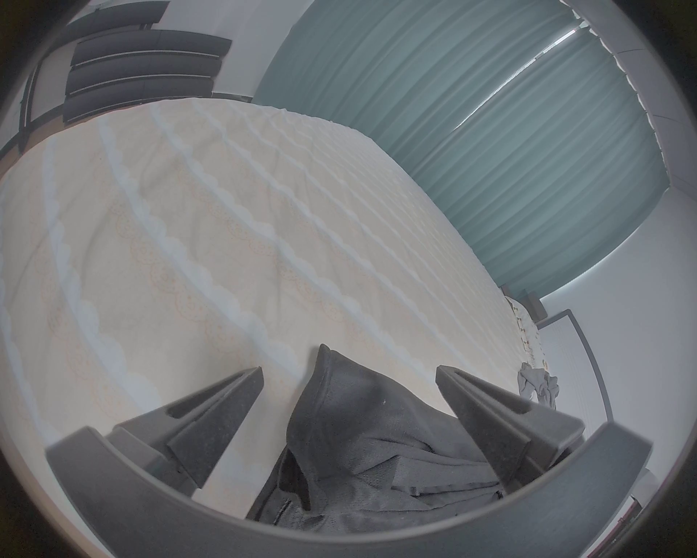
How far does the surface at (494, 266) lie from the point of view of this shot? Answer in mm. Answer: 1385
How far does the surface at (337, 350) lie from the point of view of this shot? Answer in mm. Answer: 153
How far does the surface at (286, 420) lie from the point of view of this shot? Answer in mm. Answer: 102
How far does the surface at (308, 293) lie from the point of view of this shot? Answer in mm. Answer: 165
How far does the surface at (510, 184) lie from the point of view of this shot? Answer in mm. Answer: 1002
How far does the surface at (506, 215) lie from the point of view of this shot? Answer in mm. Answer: 1130
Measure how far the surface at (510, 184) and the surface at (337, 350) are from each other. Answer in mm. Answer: 1643
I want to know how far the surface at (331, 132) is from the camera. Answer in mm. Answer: 525
